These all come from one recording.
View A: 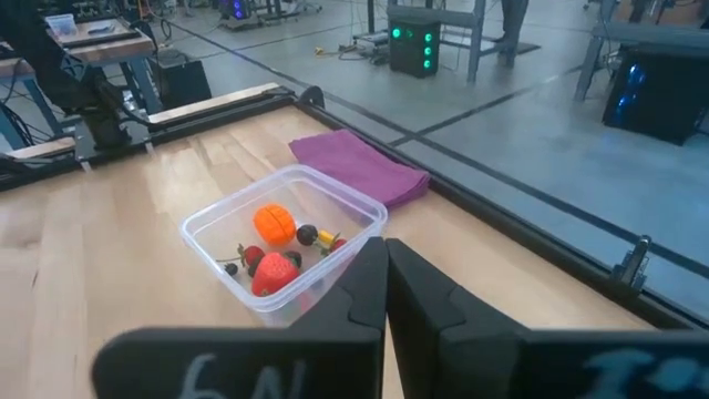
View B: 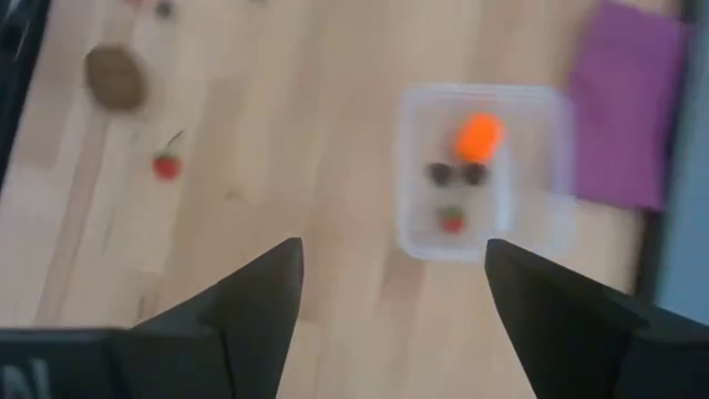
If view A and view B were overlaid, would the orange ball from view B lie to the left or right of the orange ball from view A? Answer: right
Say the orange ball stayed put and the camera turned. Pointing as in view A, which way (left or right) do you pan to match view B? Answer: left
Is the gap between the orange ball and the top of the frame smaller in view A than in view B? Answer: no
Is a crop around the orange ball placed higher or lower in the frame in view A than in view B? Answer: lower
